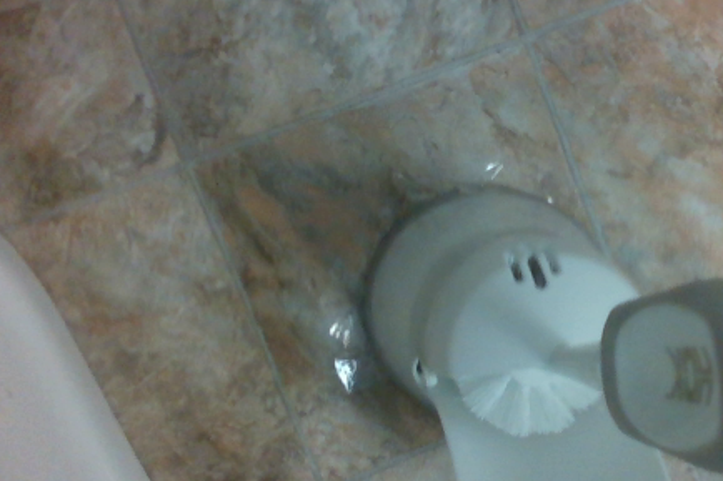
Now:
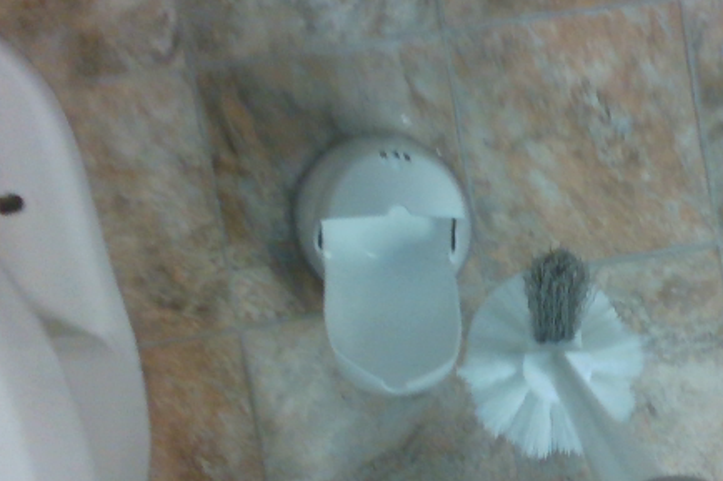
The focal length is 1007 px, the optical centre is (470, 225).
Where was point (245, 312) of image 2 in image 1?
[328, 469]
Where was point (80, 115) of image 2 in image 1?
[47, 253]
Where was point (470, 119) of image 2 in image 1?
[583, 144]
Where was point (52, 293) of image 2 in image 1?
out of view
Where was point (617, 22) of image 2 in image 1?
out of view
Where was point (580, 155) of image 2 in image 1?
out of view
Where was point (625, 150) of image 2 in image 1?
out of view
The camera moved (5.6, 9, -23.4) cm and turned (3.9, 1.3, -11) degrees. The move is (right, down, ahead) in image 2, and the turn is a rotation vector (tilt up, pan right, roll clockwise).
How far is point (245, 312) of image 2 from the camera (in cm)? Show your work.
Same point in image 1: (328, 469)
Lens distortion: small
With the camera's turn undone = (328, 469) rotated by (-3.9, -1.3, 11) degrees = (250, 509)
Parallax in y = 509 - 312 = 197 px
Pixels from centre = 509 - 225 = 284 px
Depth = (focal length · move down - pixels from centre · move ahead) / parallax = (1007 · 9 - 284 · (-23.4)) / 197 = (9063 - (-6645.6)) / 197 = 15708.6 / 197 = 79.7 cm
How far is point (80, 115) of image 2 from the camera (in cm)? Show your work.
Same point in image 1: (47, 253)
Lens distortion: small
With the camera's turn undone = (47, 253) rotated by (-3.9, -1.3, 11) degrees = (15, 237)
Parallax in y = 237 - 115 = 122 px
Pixels from centre = 237 - 225 = 12 px
Depth = (focal length · move down - pixels from centre · move ahead) / parallax = (1007 · 9 - 12 · (-23.4)) / 122 = (9063 - (-280.8)) / 122 = 9343.8 / 122 = 76.6 cm
